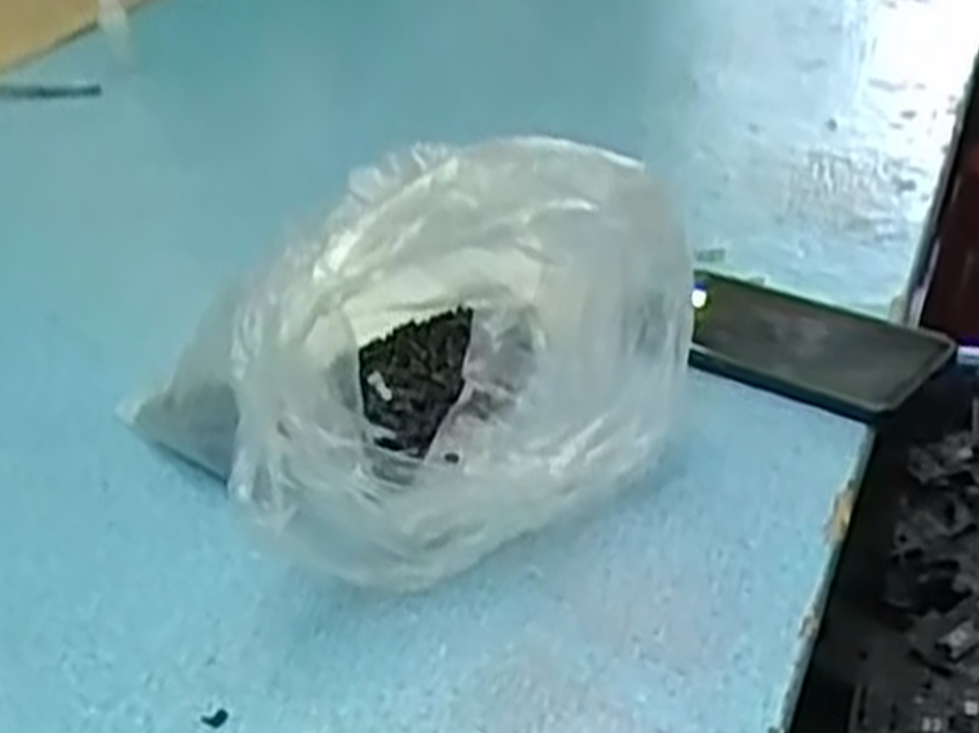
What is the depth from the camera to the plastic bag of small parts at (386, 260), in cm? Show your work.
Opposite edges: (265, 536), (658, 176)
Real size across the line of sight ≈ 22.6 cm
Apparent size = √((658 - 265)² + (536 - 176)²) = 533 px
Focal length ≈ 1310 px
Distance = focal length × real size / apparent size = 1310 × 22.6 / 533 = 55.5 cm
